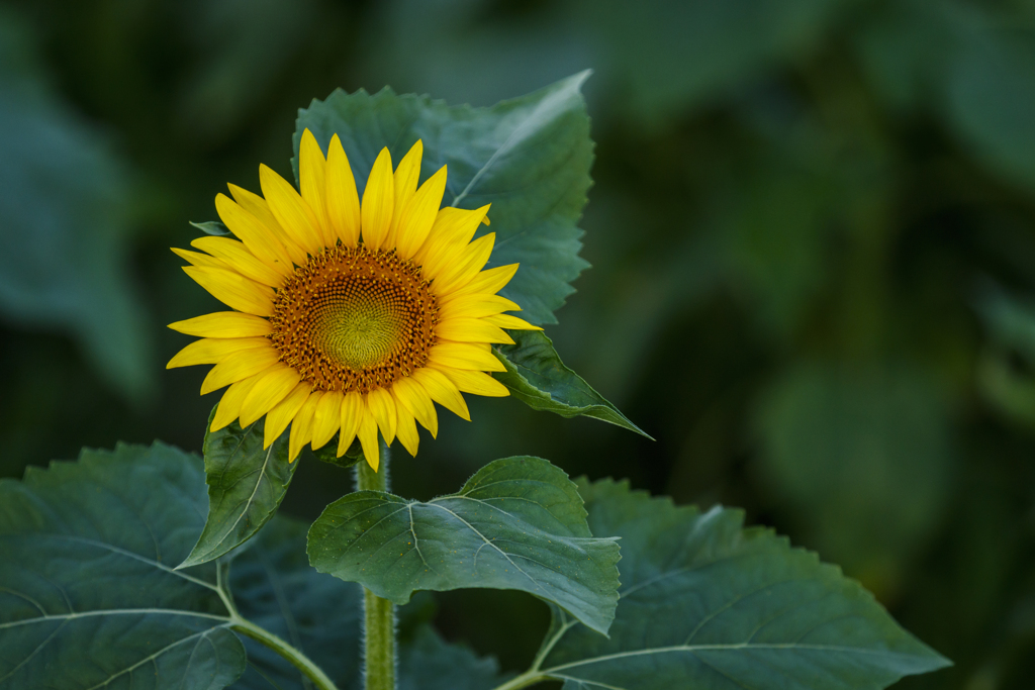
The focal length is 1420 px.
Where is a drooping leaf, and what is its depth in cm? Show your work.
Position in the image: (476, 541)
Opposite edges: (311, 531), (616, 548)
Size in pixels = sqrt((616 - 311)**2 + (548 - 531)**2) = 305 px
Physical size ~ 12.8 cm
Depth = focal length * physical size / size in pixels = 1420 * 12.8 / 305 = 59.6 cm
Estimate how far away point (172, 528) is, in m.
0.718
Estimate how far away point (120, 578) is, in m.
0.696
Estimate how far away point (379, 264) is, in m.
0.657
